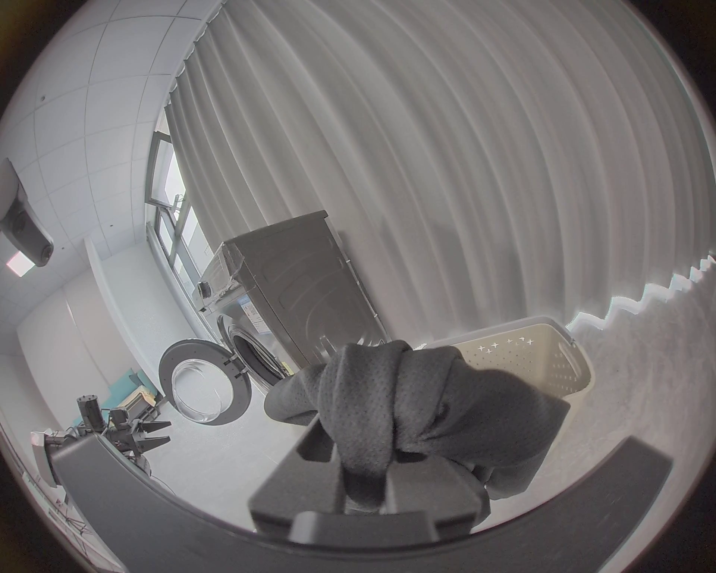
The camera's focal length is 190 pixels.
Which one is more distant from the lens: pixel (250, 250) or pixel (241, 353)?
pixel (241, 353)
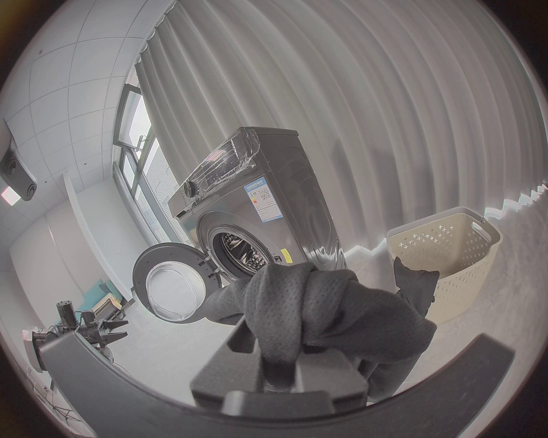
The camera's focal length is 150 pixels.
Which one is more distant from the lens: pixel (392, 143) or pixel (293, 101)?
pixel (293, 101)
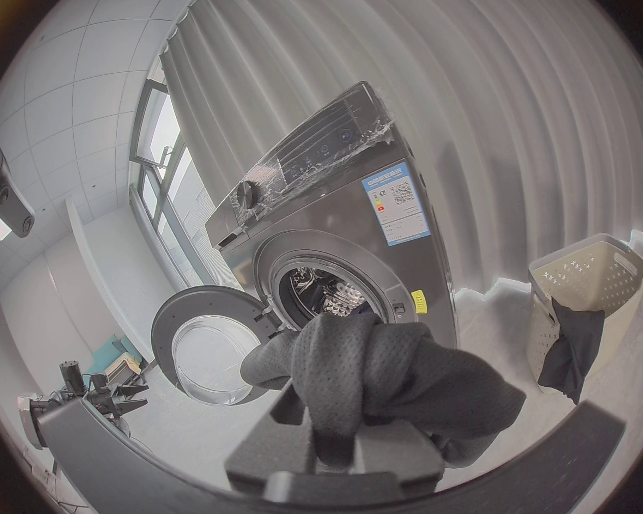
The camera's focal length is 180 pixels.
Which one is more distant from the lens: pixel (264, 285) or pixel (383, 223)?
pixel (264, 285)
